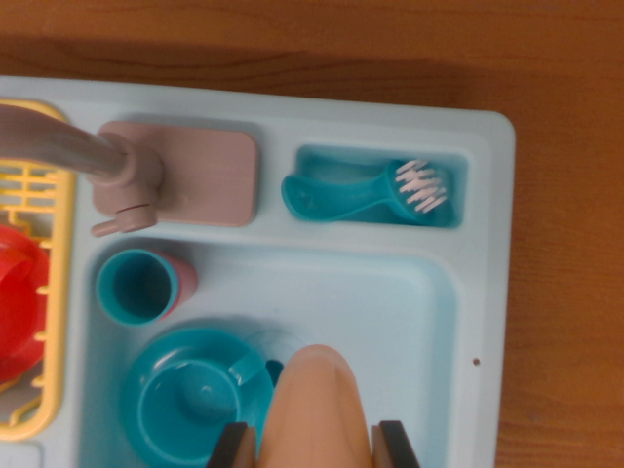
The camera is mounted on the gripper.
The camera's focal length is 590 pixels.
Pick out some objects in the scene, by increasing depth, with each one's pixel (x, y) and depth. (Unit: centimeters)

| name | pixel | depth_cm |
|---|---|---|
| brown toy faucet | [131, 175] | 26.7 |
| teal scrub brush | [417, 192] | 32.8 |
| teal cup | [135, 287] | 35.8 |
| red bowl | [23, 264] | 36.0 |
| yellow dish rack | [26, 188] | 36.4 |
| teal cup | [178, 397] | 37.5 |
| light blue toy sink | [417, 315] | 38.1 |

